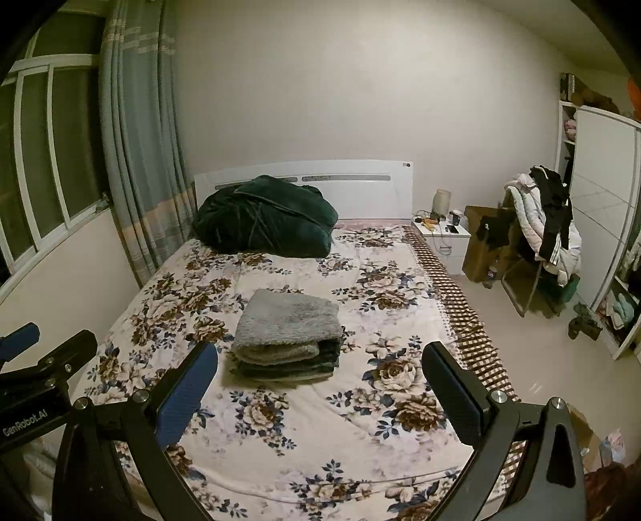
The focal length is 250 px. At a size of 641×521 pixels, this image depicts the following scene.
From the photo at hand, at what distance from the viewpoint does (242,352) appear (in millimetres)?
655

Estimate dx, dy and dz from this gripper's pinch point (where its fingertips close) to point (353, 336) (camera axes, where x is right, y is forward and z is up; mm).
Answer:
(134, 791, -214)

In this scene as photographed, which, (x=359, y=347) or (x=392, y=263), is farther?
(x=392, y=263)

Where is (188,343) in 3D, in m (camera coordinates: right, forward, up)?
(-0.538, 0.885, -0.298)

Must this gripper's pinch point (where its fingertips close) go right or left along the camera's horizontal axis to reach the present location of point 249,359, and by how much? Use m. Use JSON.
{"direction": "left", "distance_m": 0.202}

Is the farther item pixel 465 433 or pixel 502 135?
pixel 502 135

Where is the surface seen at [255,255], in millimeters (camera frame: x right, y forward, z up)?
(-381, 1456, 96)

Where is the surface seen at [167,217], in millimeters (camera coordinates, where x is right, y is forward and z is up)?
(-1196, 1654, 427)

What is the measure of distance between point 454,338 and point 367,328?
0.359 meters

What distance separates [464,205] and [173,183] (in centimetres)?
260.1

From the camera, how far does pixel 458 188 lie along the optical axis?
6.309 feet

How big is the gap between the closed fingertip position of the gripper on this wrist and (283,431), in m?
0.654

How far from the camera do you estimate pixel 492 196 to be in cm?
193.2

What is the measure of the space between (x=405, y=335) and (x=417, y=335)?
51 mm

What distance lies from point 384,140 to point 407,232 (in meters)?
0.782

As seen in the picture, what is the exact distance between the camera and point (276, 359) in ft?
2.155

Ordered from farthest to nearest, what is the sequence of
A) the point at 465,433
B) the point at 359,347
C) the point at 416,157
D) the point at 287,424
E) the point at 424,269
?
1. the point at 416,157
2. the point at 424,269
3. the point at 359,347
4. the point at 287,424
5. the point at 465,433

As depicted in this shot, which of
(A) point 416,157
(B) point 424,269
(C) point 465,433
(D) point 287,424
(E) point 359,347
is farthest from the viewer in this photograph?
(A) point 416,157

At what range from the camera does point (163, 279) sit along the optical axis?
1273 millimetres

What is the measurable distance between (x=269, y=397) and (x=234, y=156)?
6.082ft

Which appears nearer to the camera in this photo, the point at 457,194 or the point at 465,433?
the point at 465,433

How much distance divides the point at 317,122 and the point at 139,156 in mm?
1354

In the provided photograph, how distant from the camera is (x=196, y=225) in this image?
67.74 inches

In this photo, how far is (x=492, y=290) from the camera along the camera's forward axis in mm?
1843

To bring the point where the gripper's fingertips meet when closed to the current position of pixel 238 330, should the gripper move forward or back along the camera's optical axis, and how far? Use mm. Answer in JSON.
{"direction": "forward", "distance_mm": 539}

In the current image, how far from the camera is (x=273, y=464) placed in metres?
0.521

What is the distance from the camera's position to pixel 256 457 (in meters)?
0.535
